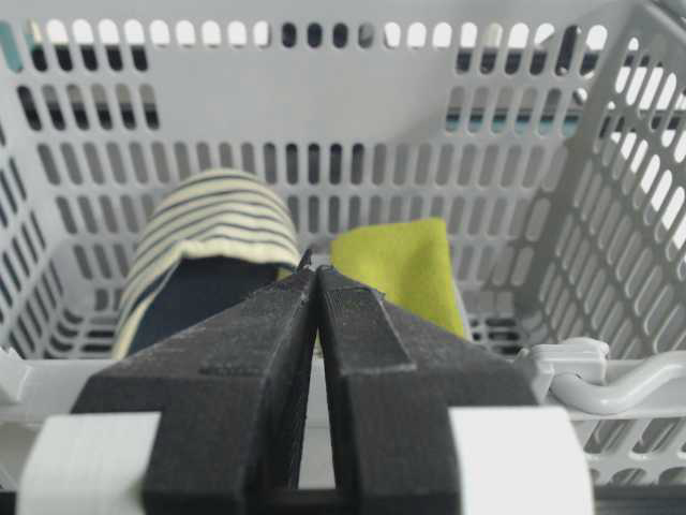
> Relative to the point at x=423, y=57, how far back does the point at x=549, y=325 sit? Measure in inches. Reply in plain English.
Depth-wise, the point at x=549, y=325 exceeds the point at x=423, y=57 by 3.9 in.
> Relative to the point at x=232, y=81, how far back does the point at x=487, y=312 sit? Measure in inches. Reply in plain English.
Depth-wise, the point at x=487, y=312 exceeds the point at x=232, y=81 by 5.1 in.
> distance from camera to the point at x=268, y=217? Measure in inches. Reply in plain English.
The distance between the lens and the point at x=268, y=217 is 17.2 in.
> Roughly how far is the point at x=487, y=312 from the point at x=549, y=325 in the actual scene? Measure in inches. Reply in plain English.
The distance separating the point at x=487, y=312 and the point at x=549, y=325 is roughly 2.2 in.
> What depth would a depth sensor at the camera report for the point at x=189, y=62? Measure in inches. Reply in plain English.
The camera is separated from the point at x=189, y=62 by 17.1 in.
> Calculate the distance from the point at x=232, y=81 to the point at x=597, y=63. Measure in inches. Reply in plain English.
The point at x=597, y=63 lies at a distance from the point at x=232, y=81 of about 9.3 in.
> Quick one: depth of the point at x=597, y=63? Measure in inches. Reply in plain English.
The point at x=597, y=63 appears at a camera distance of 17.3 in.
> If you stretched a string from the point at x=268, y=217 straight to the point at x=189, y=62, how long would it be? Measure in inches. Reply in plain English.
The real-world distance between the point at x=268, y=217 and the point at x=189, y=62 is approximately 4.3 in.
